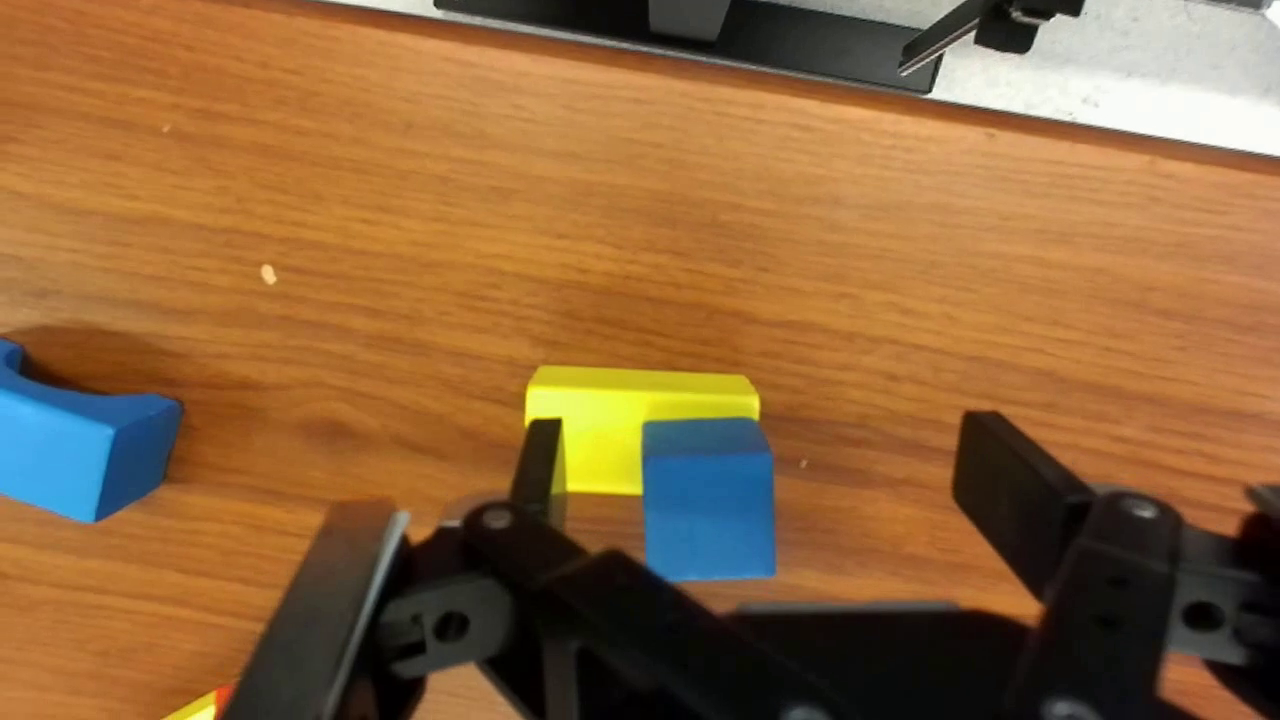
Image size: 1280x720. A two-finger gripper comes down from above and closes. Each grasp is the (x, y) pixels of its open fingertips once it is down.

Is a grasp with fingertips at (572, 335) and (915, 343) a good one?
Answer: No

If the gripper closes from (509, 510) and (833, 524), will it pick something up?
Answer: Yes

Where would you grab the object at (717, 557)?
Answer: [[637, 556], [724, 351]]

